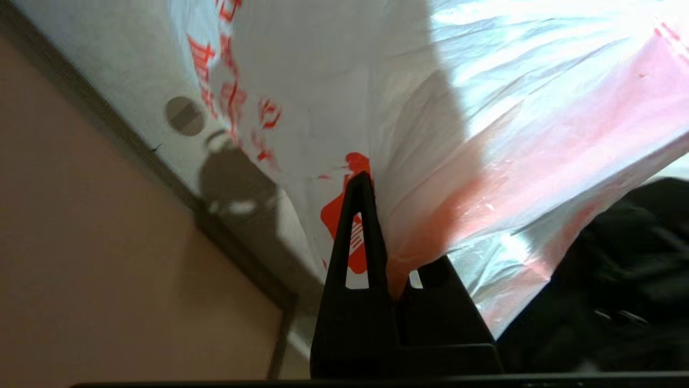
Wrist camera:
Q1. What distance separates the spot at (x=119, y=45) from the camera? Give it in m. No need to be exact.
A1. I'd say 0.49 m.

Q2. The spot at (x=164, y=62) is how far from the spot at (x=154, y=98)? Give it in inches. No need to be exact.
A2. Estimated: 2 in.

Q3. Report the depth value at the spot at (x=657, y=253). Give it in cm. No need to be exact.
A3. That's 39 cm.

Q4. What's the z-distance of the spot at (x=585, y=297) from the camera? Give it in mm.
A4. It's 384 mm away.

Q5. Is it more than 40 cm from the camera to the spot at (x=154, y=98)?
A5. yes

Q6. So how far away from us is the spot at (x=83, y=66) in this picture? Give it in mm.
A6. 492 mm.

